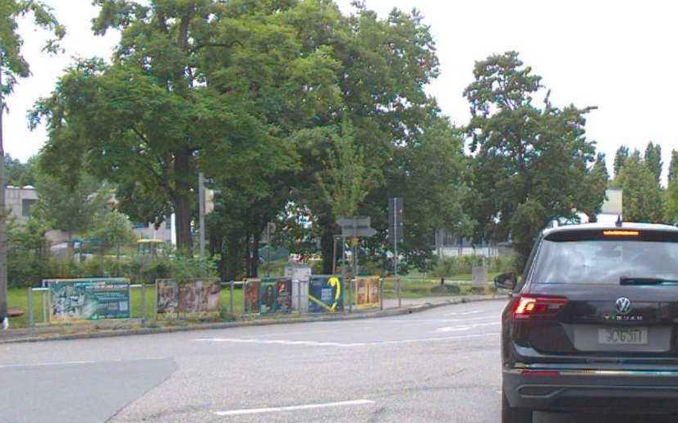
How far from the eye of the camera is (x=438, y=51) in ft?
192

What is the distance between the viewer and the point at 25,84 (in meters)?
33.2

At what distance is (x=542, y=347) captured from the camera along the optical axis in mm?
9397

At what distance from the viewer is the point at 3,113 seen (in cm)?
3183

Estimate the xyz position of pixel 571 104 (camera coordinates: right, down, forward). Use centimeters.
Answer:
(1190, -522, 6730)

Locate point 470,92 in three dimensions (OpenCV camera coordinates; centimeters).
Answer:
(716, -621, 7184)

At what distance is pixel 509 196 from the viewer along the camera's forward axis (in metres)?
67.9

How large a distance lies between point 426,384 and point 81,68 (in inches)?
950

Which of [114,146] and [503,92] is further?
[503,92]

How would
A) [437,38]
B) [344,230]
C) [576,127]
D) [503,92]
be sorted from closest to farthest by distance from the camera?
[344,230] < [437,38] < [576,127] < [503,92]

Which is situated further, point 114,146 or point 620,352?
point 114,146

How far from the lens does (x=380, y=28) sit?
59891 mm

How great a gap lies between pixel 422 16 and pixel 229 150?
23.7m

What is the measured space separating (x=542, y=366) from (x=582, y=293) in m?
0.58

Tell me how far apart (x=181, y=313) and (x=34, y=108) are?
8.00 meters

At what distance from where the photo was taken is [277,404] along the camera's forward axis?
1236cm

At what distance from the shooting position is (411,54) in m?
57.9

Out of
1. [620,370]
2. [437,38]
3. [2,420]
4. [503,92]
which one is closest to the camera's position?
[620,370]

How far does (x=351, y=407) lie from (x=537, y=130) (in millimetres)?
56921

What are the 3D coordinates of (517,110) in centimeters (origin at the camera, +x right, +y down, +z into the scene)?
(937, -506, 6905)

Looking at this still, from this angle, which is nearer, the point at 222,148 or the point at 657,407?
the point at 657,407

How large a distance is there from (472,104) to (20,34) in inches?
1769

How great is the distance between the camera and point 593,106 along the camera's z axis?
68569 millimetres
